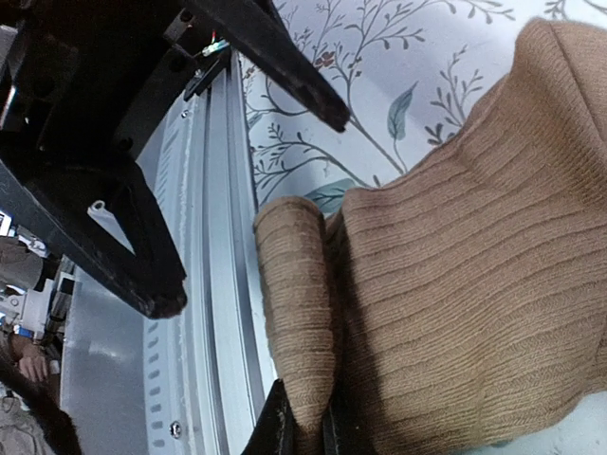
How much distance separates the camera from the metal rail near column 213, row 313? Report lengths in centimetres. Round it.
Approx. 16 centimetres

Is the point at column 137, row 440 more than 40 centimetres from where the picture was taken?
Nope

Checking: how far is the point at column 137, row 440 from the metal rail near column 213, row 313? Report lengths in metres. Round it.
Approx. 0.12 metres

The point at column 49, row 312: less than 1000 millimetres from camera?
Yep

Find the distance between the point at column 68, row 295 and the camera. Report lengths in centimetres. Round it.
Approx. 52 centimetres

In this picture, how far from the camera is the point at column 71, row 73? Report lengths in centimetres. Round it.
Approx. 7 centimetres

